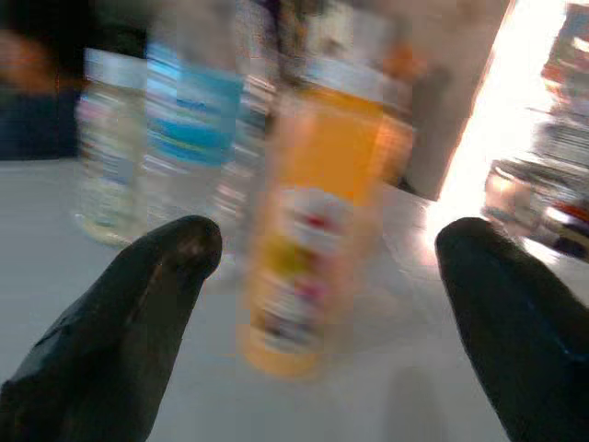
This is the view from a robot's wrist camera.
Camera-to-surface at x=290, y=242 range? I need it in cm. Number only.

17.1

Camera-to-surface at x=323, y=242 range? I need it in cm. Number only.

16.8

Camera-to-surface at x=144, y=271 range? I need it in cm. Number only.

6.8

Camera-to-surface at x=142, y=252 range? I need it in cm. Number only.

7.4

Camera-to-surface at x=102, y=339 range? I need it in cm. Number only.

5.7

